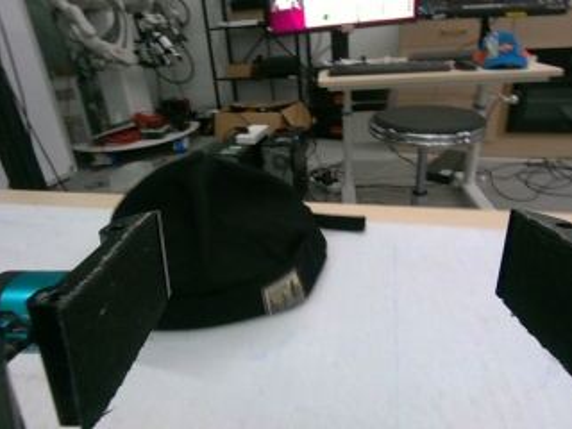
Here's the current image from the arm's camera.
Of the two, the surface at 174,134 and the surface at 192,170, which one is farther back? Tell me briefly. The more distant is the surface at 174,134.
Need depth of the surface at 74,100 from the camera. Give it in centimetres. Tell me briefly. 277.5 cm or so.
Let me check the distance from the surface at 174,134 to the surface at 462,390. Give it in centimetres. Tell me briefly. roughly 296.3 cm
